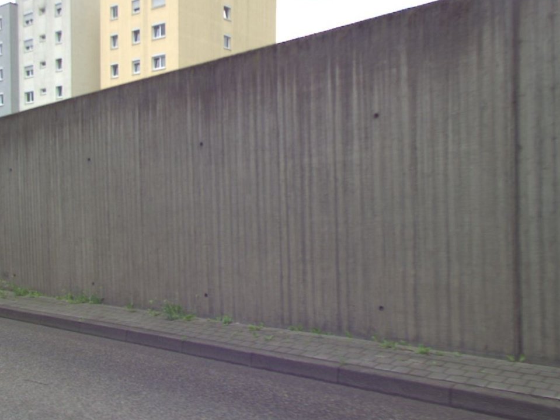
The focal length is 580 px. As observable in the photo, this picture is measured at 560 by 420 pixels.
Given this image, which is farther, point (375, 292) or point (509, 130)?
point (375, 292)

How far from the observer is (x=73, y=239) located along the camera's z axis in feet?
30.9

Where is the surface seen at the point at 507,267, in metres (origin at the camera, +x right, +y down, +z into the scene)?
(2.02, 0.50, 5.37)

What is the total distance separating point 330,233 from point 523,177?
202 cm

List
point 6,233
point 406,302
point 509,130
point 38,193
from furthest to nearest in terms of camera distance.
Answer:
point 6,233, point 38,193, point 406,302, point 509,130

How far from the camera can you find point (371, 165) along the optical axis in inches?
242

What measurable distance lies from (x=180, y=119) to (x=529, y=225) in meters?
4.56

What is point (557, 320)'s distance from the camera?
201 inches

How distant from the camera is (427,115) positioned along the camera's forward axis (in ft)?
18.7

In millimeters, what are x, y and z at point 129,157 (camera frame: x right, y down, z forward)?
(-2240, -759, 8519)

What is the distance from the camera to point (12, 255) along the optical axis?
1066 cm

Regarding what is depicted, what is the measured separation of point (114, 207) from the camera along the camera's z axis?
28.6 ft

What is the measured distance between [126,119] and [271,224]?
3083 mm

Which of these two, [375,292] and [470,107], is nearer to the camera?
[470,107]

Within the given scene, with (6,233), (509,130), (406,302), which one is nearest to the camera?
(509,130)

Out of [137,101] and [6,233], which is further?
[6,233]

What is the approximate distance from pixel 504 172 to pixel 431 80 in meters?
1.11

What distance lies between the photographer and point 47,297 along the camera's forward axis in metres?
9.88

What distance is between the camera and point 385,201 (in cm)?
606

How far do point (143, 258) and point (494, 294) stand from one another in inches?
192

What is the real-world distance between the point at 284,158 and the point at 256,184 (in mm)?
509

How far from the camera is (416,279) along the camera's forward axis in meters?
5.86

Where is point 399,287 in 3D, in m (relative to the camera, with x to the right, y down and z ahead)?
(1.19, 0.76, 5.96)
